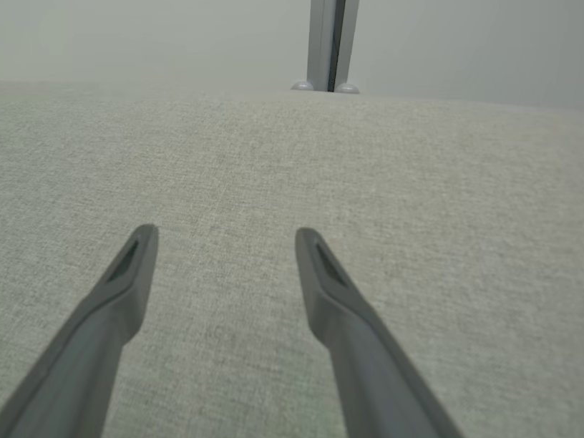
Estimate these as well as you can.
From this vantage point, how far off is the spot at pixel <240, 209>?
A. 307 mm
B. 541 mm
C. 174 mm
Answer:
C
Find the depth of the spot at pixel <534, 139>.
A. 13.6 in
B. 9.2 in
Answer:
B
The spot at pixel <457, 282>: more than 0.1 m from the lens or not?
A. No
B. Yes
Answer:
B
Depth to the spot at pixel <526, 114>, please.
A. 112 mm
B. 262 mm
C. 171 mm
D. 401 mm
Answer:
B
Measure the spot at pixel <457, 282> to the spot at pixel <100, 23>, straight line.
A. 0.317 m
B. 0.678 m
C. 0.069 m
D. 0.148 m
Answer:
B
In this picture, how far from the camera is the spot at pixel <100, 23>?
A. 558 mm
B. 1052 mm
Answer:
A
